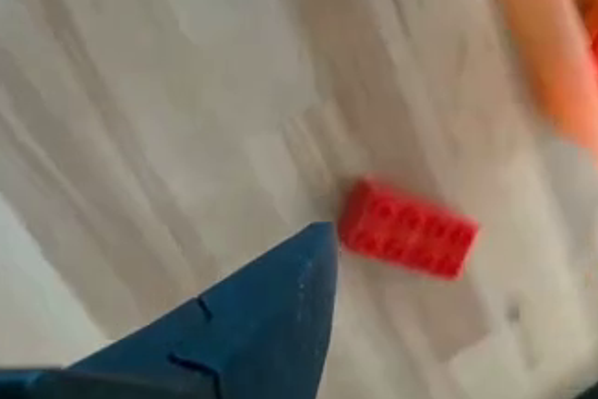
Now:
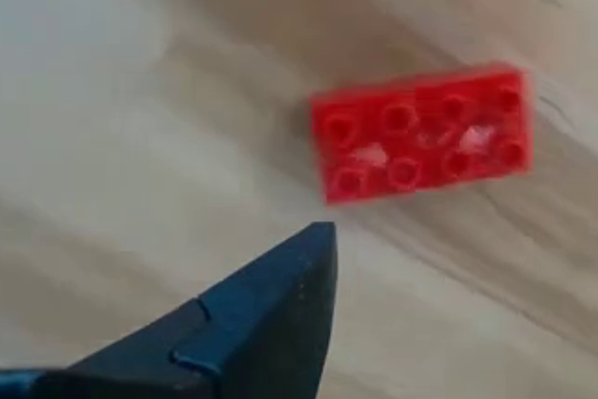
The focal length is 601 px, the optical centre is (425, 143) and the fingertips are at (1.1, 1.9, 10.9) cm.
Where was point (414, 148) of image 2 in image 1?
[409, 240]
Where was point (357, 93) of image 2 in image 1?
[394, 192]
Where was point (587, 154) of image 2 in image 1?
[473, 287]
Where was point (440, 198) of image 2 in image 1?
[396, 275]
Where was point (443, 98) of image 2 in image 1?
[437, 221]
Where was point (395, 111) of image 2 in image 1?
[412, 216]
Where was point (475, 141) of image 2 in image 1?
[439, 252]
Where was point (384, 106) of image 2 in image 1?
[408, 210]
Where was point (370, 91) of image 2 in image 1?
[401, 195]
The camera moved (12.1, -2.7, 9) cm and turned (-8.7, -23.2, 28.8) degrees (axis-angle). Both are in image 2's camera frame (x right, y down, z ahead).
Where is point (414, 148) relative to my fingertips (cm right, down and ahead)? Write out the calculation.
In image 1: (409, 240)
Lens distortion: small
With the camera's turn undone = (409, 240) rotated by (8.7, 23.2, -28.8) degrees = (683, 86)
Parallax in x = 683 - 414 = 269 px
Pixels from centre = 683 - 425 = 258 px
Depth = (focal length * move right - pixels from centre * move ahead) / parallax = (601 * 12.1 - 258 * 9) / 269 = (7272.1 - 2322) / 269 = 4950.1 / 269 = 18.4 cm
Right of the camera = (x - centre x) * depth / focal length = (414 - 425) * 18.4 / 601 = -0.3 cm
Down from the camera = (y - centre y) * depth / focal length = (148 - 143) * 18.4 / 601 = 0.2 cm
From the fingertips = (right, down, depth) - fingertips = (-0.3, 0.2, 18.4) - (1.1, 1.9, 10.9) = (-1.4, -1.7, 7.5) cm
Between the fingers? no
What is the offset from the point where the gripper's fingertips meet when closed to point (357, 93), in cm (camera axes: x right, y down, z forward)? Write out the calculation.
In image 1: (394, 192)
Lens distortion: small
With the camera's turn undone = (394, 192) rotated by (8.7, 23.2, -28.8) degrees = (643, 49)
Parallax in x = 643 - 357 = 286 px
Pixels from centre = 643 - 425 = 218 px
Depth = (focal length * move right - pixels from centre * move ahead) / parallax = (601 * 12.1 - 218 * 9) / 286 = (7272.1 - 1962) / 286 = 5310.1 / 286 = 18.6 cm
Right of the camera = (x - centre x) * depth / focal length = (357 - 425) * 18.6 / 601 = -2.1 cm
Down from the camera = (y - centre y) * depth / focal length = (93 - 143) * 18.6 / 601 = -1.5 cm
From the fingertips = (right, down, depth) - fingertips = (-2.1, -1.5, 18.6) - (1.1, 1.9, 10.9) = (-3.2, -3.4, 7.7) cm
Between the fingers? no
